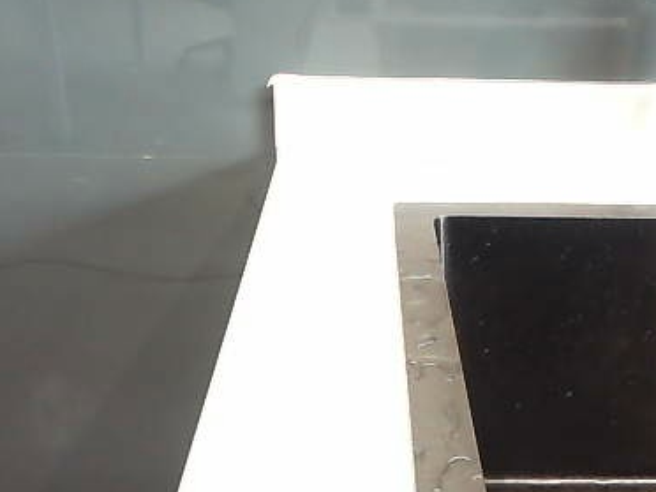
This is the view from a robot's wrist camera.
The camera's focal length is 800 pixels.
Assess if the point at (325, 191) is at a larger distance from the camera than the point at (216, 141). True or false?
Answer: False.
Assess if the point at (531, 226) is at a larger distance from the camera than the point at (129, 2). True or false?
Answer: False.
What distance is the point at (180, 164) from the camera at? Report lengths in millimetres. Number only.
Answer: 657
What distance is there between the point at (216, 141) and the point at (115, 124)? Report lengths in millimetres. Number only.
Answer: 77
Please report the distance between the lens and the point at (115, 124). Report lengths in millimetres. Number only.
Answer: 644
